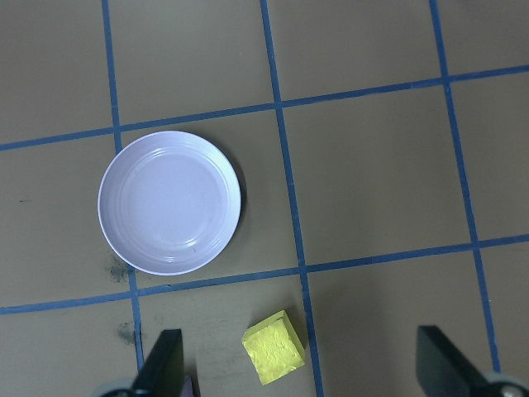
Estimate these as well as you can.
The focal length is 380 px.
Please work out how wide the lavender plate is. Report lengths in cm. Reply in plain English.
19.8 centimetres or so.
Work out how far the yellow block located at (274, 346) is from the lavender plate located at (169, 202). Report lengths in cm. Reply in plain English.
Looks like 24.5 centimetres.
